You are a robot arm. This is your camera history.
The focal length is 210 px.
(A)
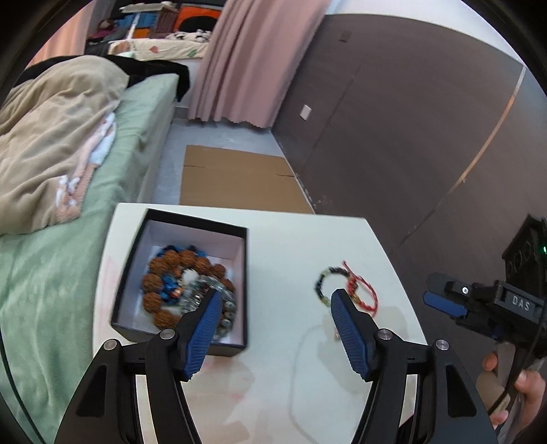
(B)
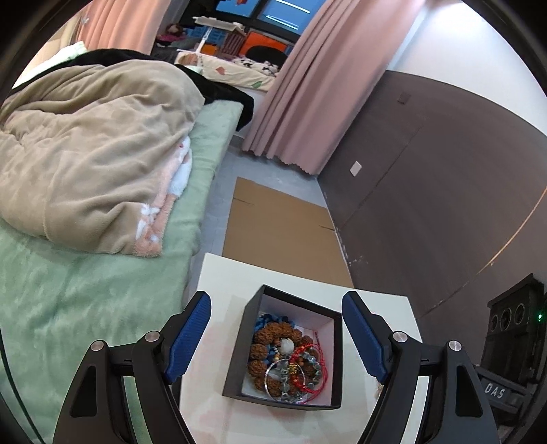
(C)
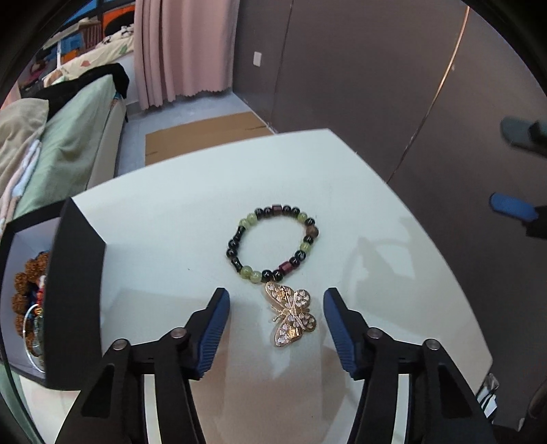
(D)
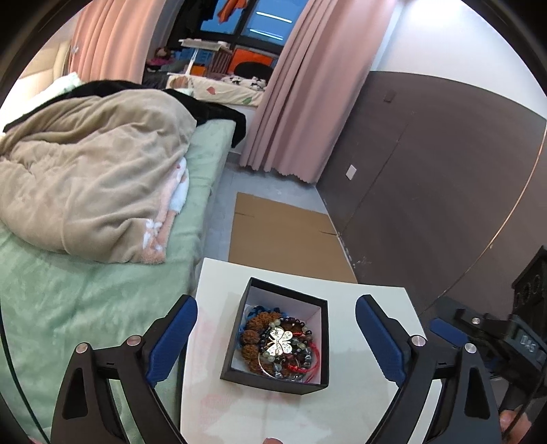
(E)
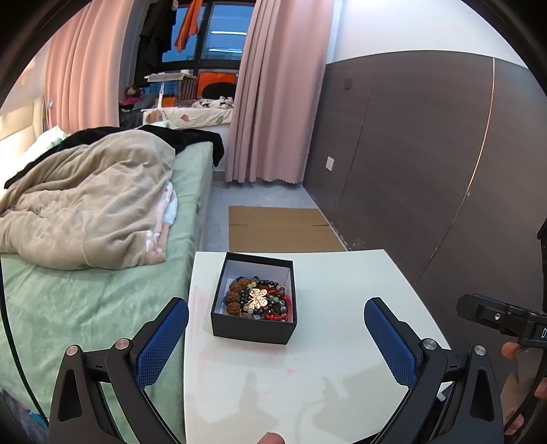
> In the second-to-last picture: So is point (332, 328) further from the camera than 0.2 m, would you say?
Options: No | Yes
Yes
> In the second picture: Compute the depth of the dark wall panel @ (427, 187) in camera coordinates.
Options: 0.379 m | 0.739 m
0.739 m
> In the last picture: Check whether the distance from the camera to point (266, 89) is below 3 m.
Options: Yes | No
Yes
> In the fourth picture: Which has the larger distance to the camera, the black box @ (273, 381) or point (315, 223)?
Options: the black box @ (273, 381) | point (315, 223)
point (315, 223)
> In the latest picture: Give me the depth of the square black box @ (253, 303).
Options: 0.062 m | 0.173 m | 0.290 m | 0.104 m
0.290 m
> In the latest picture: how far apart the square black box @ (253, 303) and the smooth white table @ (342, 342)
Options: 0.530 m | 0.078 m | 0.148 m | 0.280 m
0.148 m
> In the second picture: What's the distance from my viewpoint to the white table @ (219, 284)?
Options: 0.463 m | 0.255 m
0.255 m
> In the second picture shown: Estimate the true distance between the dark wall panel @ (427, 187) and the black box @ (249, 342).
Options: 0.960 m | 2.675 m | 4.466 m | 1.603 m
0.960 m
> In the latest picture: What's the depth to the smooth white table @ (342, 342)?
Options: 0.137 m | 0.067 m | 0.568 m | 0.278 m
0.278 m
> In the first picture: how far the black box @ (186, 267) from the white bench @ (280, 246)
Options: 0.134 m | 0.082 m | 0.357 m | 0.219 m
0.134 m
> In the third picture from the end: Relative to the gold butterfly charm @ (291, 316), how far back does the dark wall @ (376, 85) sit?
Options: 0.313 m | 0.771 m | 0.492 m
0.313 m
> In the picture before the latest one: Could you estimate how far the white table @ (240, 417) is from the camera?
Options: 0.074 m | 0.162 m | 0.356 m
0.162 m
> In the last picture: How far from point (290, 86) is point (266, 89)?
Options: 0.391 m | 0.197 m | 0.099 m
0.197 m
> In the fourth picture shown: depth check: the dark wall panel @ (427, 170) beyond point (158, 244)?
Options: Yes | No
Yes
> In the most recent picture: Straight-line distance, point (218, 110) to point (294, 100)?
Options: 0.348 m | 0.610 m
0.610 m
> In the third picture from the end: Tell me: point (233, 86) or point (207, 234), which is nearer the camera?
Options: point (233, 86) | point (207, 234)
point (207, 234)
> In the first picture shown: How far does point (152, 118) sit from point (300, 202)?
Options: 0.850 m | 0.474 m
0.850 m
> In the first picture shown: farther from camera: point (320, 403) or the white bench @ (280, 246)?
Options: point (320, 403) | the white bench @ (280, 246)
the white bench @ (280, 246)
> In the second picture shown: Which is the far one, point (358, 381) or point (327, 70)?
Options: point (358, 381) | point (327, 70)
point (327, 70)
